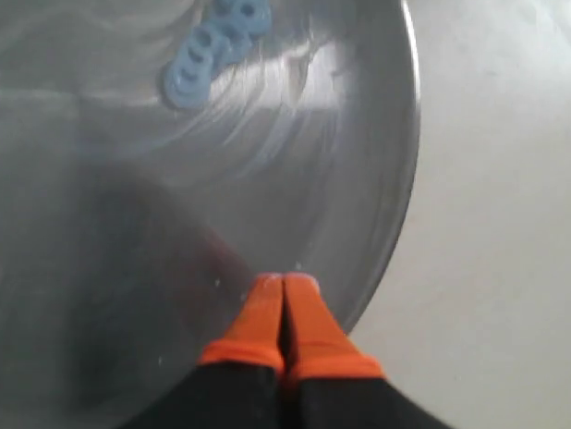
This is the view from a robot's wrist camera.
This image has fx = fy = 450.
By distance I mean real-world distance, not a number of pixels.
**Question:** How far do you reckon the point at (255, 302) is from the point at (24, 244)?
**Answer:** Approx. 101 mm

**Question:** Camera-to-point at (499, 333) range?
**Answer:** Approx. 217 mm

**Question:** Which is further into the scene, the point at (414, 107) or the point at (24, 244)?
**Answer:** The point at (414, 107)

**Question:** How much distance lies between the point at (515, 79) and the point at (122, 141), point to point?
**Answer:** Approx. 182 mm

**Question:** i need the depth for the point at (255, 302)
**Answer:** Approx. 100 mm

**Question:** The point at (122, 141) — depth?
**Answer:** Approx. 165 mm

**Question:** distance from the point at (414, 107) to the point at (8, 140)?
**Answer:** Approx. 159 mm

